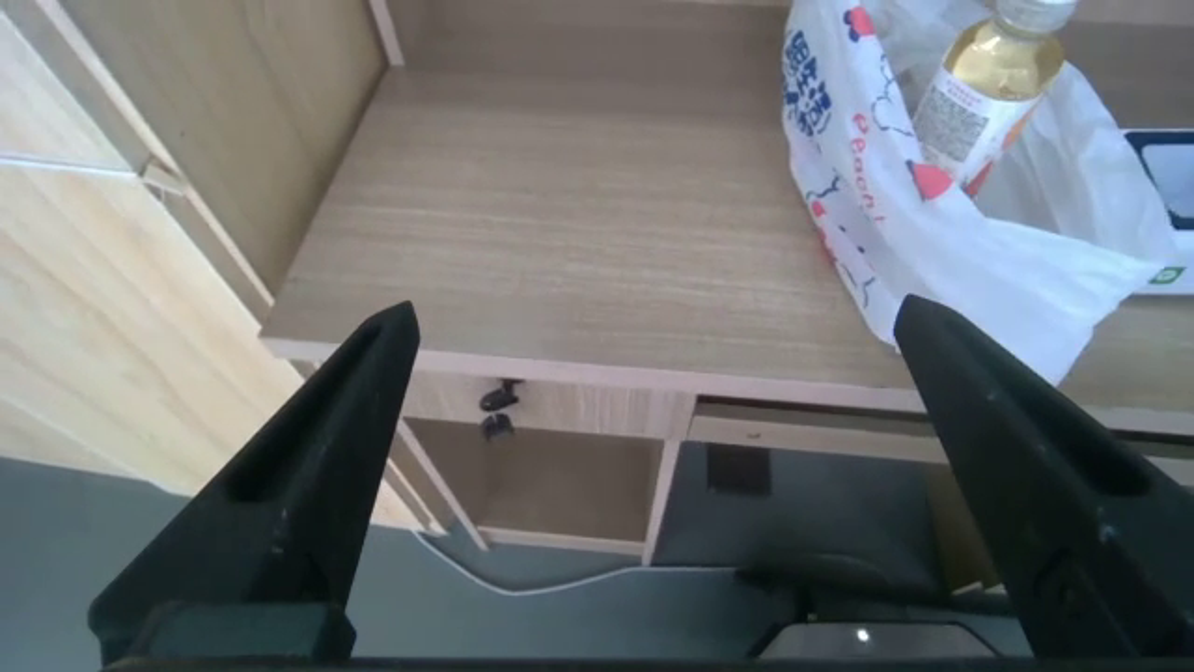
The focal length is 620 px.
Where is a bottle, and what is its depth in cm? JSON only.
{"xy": [1004, 58], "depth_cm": 36.9}
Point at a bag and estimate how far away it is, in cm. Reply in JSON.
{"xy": [1034, 267], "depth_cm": 32.1}
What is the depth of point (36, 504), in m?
1.086
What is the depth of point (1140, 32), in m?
0.640
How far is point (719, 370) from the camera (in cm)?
40.1
